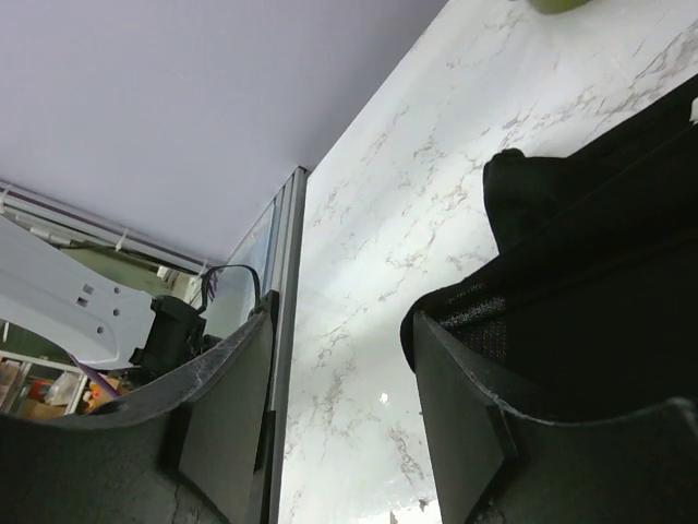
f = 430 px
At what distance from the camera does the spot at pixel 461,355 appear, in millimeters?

Roughly 103 mm.

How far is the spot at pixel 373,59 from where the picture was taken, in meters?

Roughly 0.507 m.

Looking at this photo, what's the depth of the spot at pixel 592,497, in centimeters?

Roughly 4.7 cm.

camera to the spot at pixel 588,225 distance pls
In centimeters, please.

Roughly 16.5 cm.

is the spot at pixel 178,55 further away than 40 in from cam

No.

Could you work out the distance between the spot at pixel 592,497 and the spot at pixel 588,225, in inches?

Roughly 5.6 in.

